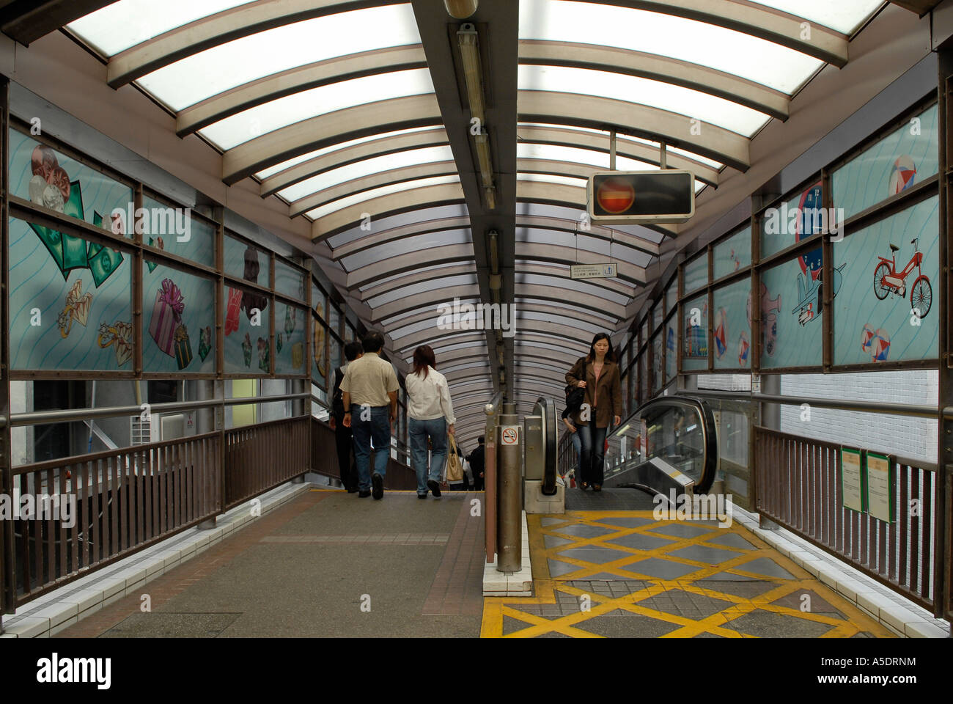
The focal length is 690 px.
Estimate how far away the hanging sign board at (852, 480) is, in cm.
366.8
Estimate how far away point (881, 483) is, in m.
3.410
